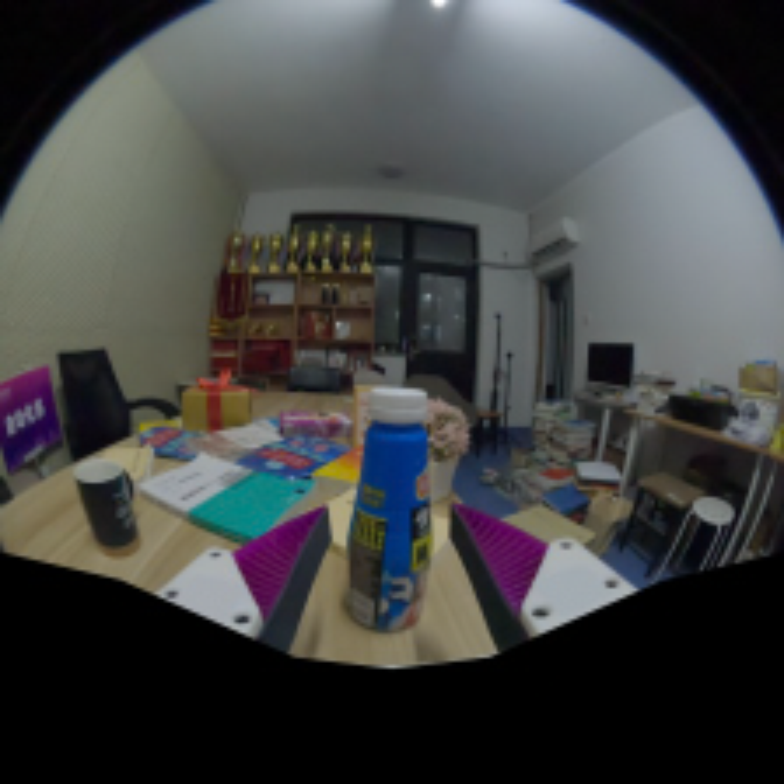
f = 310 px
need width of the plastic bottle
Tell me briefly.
The plastic bottle measures 49mm across.

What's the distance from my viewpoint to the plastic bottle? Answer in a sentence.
From the viewpoint of this photo, the plastic bottle is 186mm away.

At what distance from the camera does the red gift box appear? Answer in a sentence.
Measured from the camera, the red gift box is 714mm away.

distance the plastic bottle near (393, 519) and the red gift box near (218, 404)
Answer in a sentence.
As the crow flies, the plastic bottle to the red gift box is 703mm.

